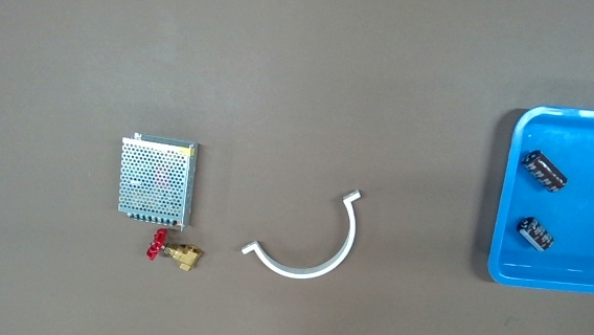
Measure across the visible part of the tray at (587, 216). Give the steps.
Actual span ≈ 26.3 cm
Edges: (559, 289), (575, 109)
Span in pixels = √((575 − 559)² + (289 − 109)²) = 181 px
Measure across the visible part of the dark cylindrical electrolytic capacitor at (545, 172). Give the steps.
Actual span ≈ 6.6 cm
Edges: (528, 154), (561, 188)
Span in pixels = √((561 − 528)² + (188 − 154)²) = 47 px
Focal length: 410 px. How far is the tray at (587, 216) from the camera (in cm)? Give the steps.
Depth = focal length × actual span / span in pixels = 410 × 26.3 / 181 = 59.6 cm
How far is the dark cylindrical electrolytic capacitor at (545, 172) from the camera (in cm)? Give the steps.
Depth = focal length × actual span / span in pixels = 410 × 6.6 / 47 = 57.6 cm
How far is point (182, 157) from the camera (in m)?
0.579
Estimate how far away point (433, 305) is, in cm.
65.3
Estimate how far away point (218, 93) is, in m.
0.593
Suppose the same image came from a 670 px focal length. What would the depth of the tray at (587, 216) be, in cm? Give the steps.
Depth = focal length × actual span / span in pixels = 670 × 26.3 / 181 = 97.4 cm
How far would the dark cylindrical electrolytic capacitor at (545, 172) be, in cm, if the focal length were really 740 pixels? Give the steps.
Depth = focal length × actual span / span in pixels = 740 × 6.6 / 47 = 103.9 cm
